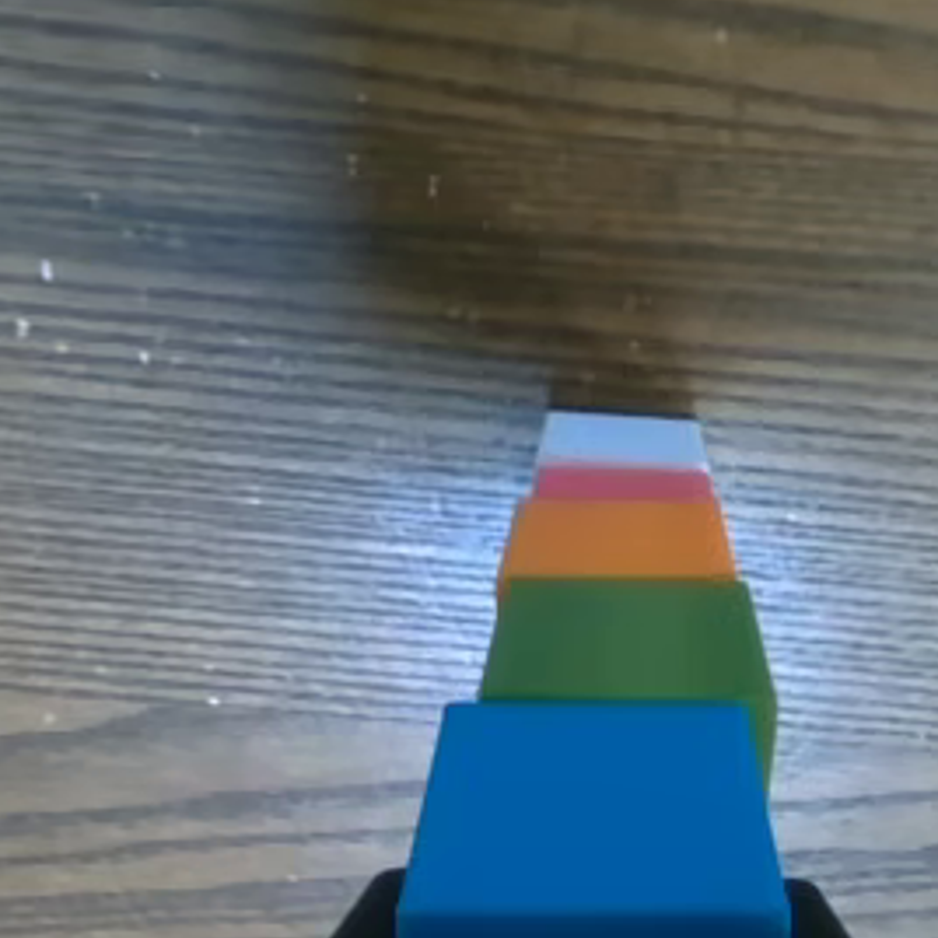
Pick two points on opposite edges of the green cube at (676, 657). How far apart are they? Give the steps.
Physical size ≈ 2.8 cm
Opposite edges: (501, 611), (772, 683)
Apparent size = √((772 - 501)² + (683 - 611)²) = 280 px
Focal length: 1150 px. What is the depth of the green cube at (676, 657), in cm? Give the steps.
Distance from the camera = focal length · physical size / apparent size = 1150 · 2.8 / 280 = 11.5 cm
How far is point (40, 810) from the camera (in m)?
0.23
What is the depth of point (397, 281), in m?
0.19
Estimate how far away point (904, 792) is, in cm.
22.1
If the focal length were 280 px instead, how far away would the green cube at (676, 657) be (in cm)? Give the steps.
Distance from the camera = focal length · physical size / apparent size = 280 · 2.8 / 280 = 2.8 cm
